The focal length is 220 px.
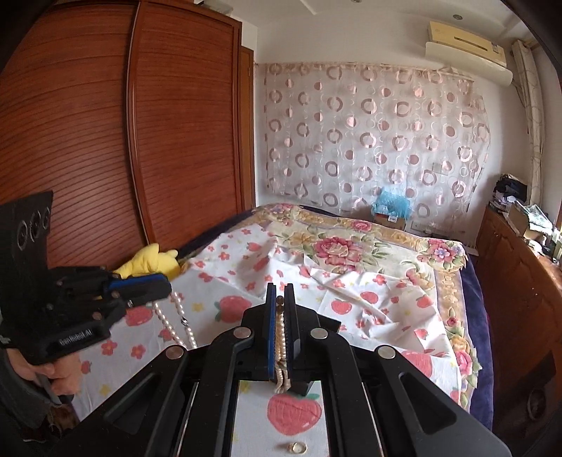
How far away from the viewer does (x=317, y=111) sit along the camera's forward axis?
180.6 cm

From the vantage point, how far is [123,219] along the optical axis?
0.783 meters

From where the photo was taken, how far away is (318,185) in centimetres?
215.0

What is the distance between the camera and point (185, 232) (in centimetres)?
110.7

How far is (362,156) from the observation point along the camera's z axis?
1.813 metres

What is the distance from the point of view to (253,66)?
5.844 ft

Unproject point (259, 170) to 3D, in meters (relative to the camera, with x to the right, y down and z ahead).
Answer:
(-0.240, -0.758, 2.395)

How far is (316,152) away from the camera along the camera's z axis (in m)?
2.006

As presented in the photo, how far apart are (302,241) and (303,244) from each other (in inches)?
1.25

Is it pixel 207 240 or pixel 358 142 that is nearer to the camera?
pixel 207 240

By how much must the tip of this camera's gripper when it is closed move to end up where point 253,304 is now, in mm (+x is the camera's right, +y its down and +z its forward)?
(-59, 109, 322)

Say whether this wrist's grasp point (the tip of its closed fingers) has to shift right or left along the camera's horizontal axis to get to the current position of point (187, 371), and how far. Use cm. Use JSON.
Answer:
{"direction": "left", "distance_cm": 3.6}

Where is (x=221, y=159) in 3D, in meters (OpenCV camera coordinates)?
(-0.357, -0.470, 1.222)

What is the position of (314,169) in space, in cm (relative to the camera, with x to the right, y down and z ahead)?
(34.1, -67.5, 209.8)

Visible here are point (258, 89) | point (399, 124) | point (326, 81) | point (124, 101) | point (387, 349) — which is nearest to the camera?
point (387, 349)

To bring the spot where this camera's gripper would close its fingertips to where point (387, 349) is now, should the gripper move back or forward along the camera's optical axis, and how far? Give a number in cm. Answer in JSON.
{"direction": "back", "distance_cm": 6.2}

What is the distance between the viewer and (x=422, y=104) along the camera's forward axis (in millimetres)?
1311

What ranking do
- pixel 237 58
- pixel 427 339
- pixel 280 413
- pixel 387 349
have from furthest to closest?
1. pixel 237 58
2. pixel 427 339
3. pixel 280 413
4. pixel 387 349

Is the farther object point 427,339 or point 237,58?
point 237,58

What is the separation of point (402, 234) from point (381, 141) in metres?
0.963

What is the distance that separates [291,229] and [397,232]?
2.269 ft

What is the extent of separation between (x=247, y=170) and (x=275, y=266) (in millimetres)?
1685

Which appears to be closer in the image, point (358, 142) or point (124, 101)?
point (124, 101)

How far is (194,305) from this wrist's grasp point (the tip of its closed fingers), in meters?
0.384

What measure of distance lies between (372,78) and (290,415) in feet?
7.211

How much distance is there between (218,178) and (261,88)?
4.677 ft

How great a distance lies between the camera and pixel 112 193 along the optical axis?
2.322ft
